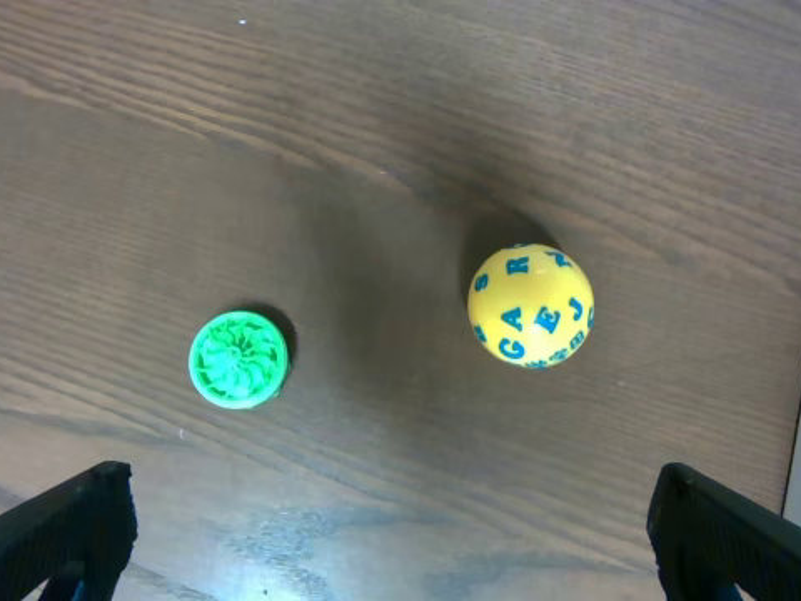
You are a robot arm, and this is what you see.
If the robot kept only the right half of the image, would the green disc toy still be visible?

no

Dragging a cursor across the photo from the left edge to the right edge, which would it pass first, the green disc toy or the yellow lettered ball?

the green disc toy

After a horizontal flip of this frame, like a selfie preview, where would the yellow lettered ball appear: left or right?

left

